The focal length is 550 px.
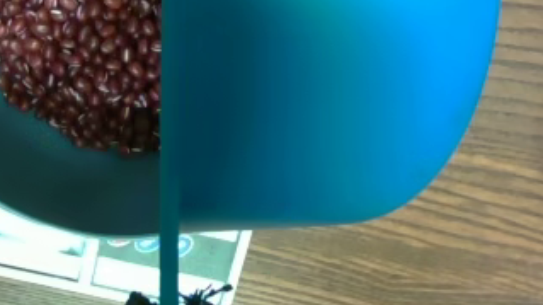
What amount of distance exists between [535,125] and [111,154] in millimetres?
225

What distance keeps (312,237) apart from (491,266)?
0.10 metres

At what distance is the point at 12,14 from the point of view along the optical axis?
0.685 feet

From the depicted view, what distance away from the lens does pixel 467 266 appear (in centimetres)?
32.5

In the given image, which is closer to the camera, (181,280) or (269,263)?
(181,280)

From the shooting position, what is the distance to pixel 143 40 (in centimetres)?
21.4

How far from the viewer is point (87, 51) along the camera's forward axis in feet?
0.70

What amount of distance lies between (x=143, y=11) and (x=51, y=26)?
3.8 centimetres

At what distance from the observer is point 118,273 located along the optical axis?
0.899ft

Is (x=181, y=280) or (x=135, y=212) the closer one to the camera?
(x=135, y=212)

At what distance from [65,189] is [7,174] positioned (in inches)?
0.87

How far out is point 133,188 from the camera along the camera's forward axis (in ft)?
0.70

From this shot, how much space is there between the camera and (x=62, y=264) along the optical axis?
26.8cm

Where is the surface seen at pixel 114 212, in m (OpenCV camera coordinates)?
(-0.057, 0.022, 0.195)

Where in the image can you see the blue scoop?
(325, 26)

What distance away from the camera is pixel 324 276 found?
1.021 feet

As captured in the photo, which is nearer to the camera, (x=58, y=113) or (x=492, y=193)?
(x=58, y=113)

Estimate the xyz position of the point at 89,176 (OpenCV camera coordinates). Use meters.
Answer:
(-0.072, 0.010, 0.212)
